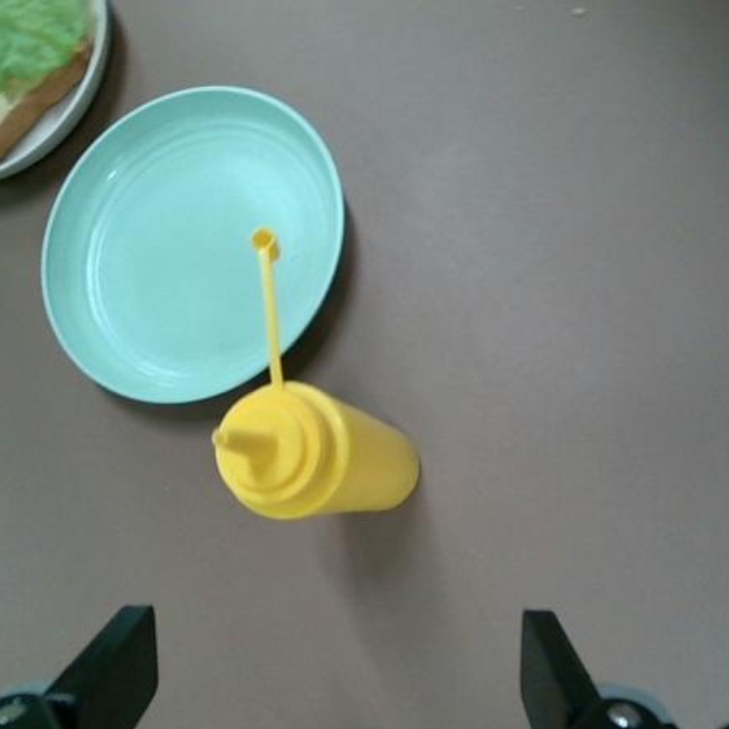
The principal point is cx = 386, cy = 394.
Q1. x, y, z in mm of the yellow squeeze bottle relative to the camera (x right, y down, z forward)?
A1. (-27, 19, 203)

